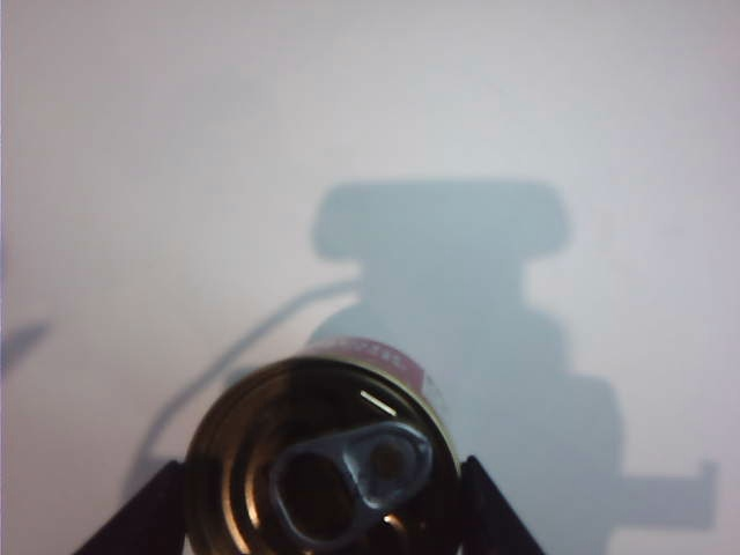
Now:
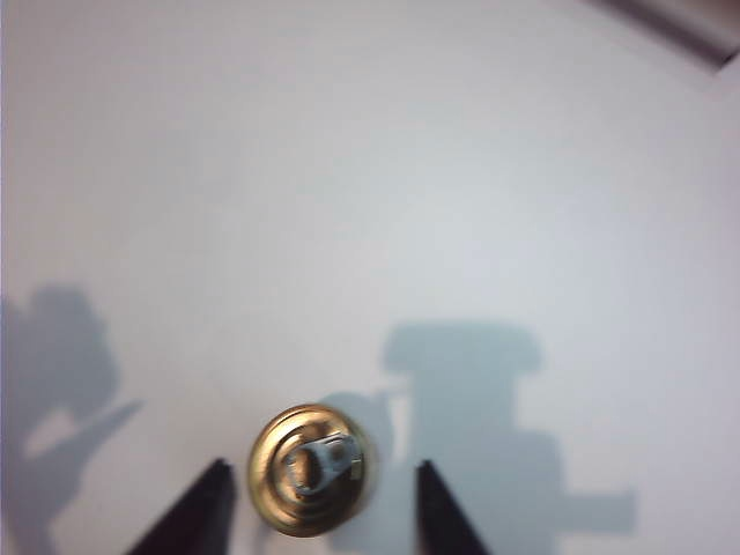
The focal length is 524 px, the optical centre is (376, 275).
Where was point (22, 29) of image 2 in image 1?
out of view
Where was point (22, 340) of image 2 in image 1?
out of view
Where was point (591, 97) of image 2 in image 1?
out of view
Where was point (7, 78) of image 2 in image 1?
out of view
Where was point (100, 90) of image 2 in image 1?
out of view
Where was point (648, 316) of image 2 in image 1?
out of view
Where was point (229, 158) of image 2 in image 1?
out of view
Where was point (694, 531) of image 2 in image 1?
out of view
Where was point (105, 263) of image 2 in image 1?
out of view
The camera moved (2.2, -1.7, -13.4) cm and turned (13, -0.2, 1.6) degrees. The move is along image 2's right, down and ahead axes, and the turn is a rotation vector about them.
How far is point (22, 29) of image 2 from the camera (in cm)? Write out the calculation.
Match in image 1: out of view, so can't triangulate
Estimated depth ≈ 41.5 cm
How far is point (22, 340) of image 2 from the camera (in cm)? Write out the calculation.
Match in image 1: out of view, so can't triangulate
Estimated depth ≈ 33.6 cm
